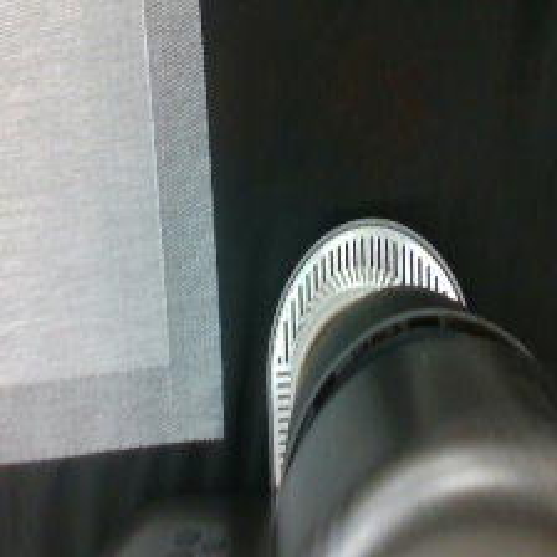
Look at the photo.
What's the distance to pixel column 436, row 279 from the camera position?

433mm

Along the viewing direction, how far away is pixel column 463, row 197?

454mm

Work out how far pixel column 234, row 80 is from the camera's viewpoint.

459mm

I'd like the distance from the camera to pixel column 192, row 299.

470mm

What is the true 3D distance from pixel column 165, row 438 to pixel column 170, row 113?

167mm

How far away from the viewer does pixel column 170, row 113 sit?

465mm

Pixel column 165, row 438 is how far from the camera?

476mm

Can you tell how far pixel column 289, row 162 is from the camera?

460mm

